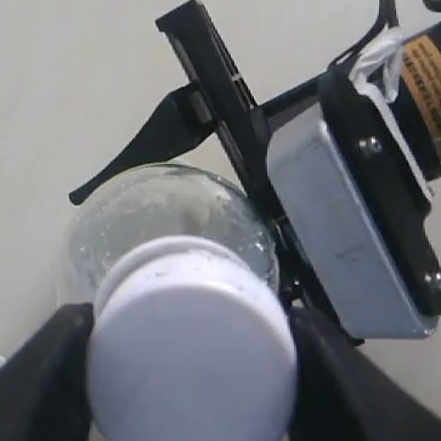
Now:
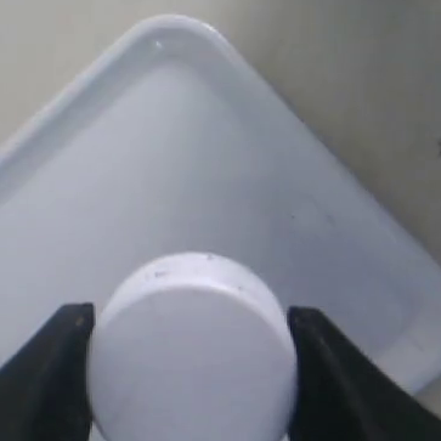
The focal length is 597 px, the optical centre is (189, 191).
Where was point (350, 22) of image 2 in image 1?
hidden
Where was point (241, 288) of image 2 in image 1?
moved
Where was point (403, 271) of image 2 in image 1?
out of view
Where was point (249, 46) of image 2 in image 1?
hidden
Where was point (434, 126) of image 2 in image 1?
hidden
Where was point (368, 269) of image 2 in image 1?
out of view
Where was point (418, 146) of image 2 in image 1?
out of view
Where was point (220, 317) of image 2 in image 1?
moved
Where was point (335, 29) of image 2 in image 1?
hidden
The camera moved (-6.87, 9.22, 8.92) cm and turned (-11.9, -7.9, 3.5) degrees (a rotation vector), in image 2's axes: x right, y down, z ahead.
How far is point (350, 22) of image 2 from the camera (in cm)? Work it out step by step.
Same point in image 1: hidden, so can't triangulate
Estimated depth ≈ 26.7 cm
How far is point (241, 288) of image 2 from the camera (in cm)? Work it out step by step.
Same point in image 1: it moved, so can't triangulate
Estimated depth ≈ 10.4 cm
